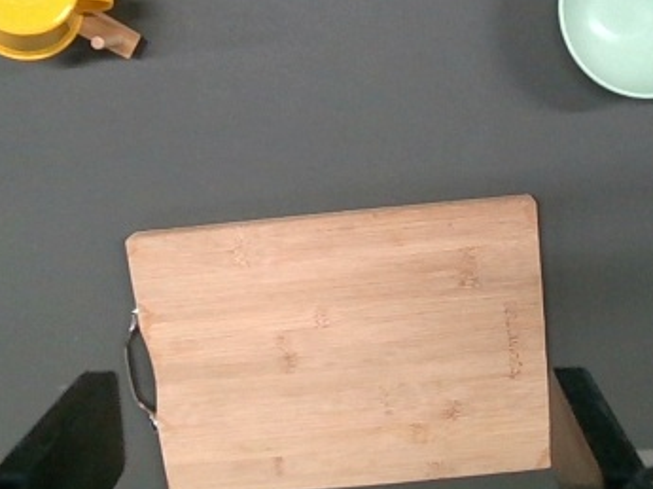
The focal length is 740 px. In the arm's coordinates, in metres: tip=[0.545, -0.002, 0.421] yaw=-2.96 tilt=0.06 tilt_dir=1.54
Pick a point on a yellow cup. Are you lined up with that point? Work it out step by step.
Yellow cup: at (27, 2)
Spot straight below the gripper: (378, 139)
Offset right in the picture ≈ -0.219 m
Offset up in the picture ≈ 0.108 m
Picture right, in the arm's axes = (cos(yaw), sin(yaw)) = (cos(-2.96), sin(-2.96)) = (-0.984, -0.181)
Picture up, in the arm's axes = (-sin(yaw), cos(yaw)) = (0.181, -0.984)
Move = offset right × picture right + offset up × picture up = -0.219 × (-0.984, -0.181) + 0.108 × (0.181, -0.984) = (0.235, -0.067) m
Goal = tip + move = (0.545, -0.002) + (0.235, -0.067) = (0.780, -0.069) m
Length of the move = √(0.235² + (-0.067)²) = 0.244 m
Lined up (within 0.02 m)? 0.244 ≥ 0.02, so no
